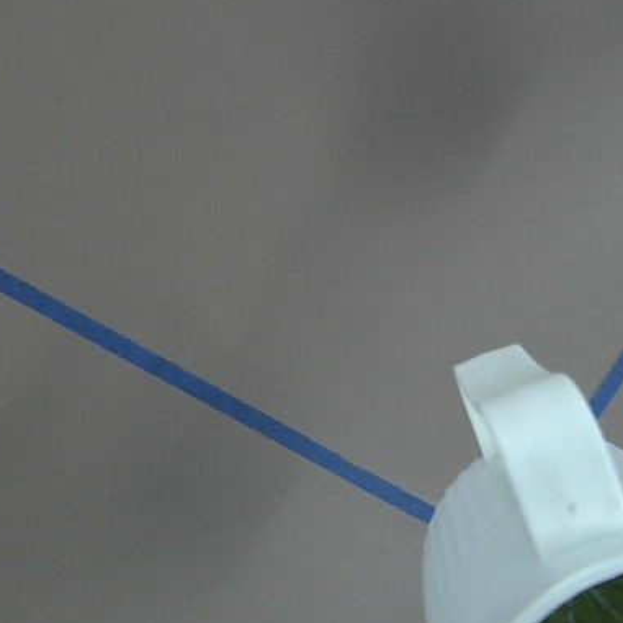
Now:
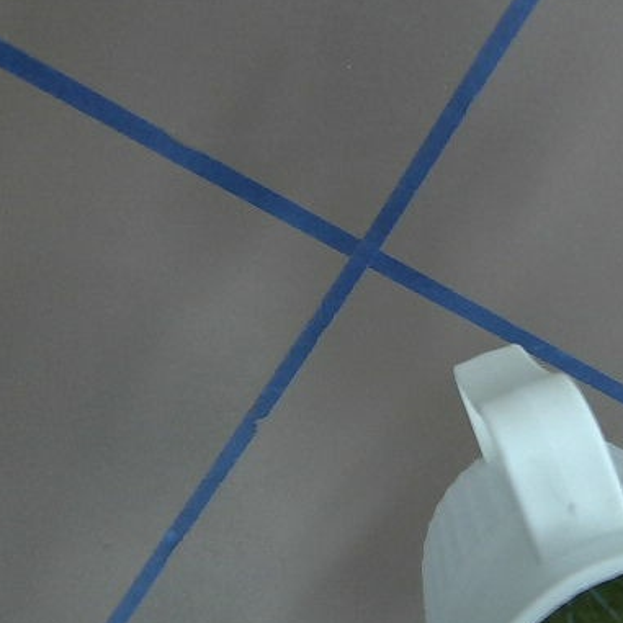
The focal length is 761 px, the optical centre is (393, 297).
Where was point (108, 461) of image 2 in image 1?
out of view
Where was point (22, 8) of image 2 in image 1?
[242, 371]
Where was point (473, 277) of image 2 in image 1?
hidden
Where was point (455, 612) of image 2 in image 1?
moved
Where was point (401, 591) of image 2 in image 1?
out of view
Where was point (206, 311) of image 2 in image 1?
[363, 604]
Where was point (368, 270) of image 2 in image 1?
hidden
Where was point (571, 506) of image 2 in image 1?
moved
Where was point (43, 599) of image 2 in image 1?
out of view
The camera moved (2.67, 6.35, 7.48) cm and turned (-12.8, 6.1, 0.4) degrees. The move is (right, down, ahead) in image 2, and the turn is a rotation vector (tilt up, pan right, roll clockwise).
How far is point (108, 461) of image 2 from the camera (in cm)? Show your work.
Match in image 1: out of view, so can't triangulate
Estimated depth ≈ 37.0 cm
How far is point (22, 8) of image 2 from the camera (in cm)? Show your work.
Match in image 1: (242, 371)
Lens distortion: small
Without the rotation = (242, 371) rotated by (12.8, -6.1, -0.4) degrees = (155, 201)
Disparity in y = 201 − 8 = 193 px
Pixels from centre = 201 − 297 = -96 px
Depth = (focal length × move down − pixels from centre × move ahead) ÷ disparity = (761 × 6.35 − (-96) × 7.48) ÷ 193 = (4832.35 − (-718.08)) ÷ 193 = 5550.43 ÷ 193 = 28.8 cm
